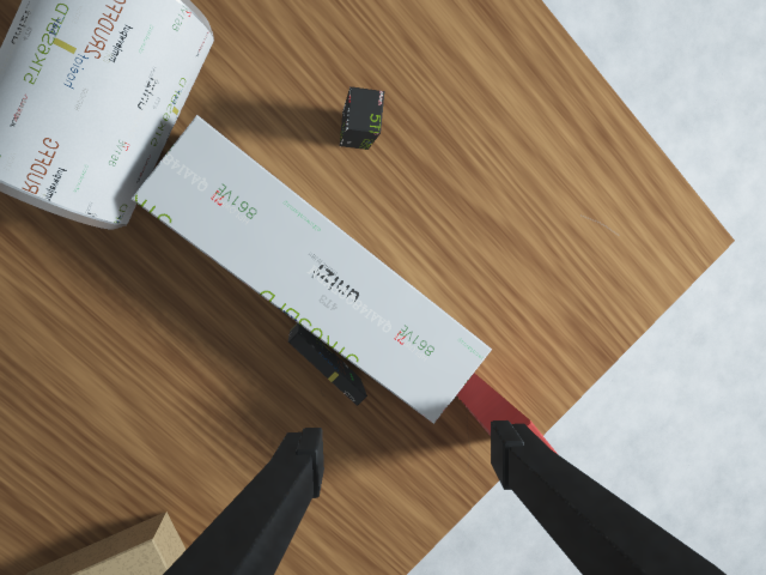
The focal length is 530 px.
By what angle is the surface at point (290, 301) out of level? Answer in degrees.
0
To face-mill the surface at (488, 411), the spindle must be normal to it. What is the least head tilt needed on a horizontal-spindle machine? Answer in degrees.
0
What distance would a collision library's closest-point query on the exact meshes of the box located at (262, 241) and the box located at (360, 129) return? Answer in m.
0.04
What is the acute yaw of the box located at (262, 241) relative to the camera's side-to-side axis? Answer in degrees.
38
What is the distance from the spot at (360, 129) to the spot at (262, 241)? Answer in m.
0.07
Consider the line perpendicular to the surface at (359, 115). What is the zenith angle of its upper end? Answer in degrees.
0
